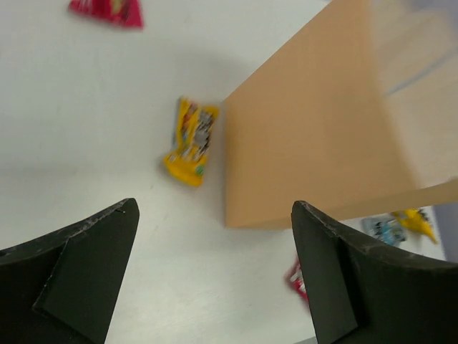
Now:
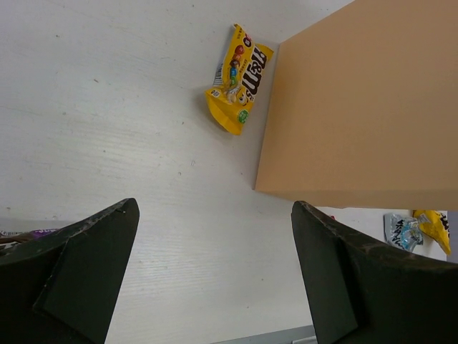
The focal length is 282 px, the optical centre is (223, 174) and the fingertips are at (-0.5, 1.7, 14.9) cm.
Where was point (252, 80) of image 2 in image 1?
[203, 138]
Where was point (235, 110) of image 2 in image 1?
[192, 166]
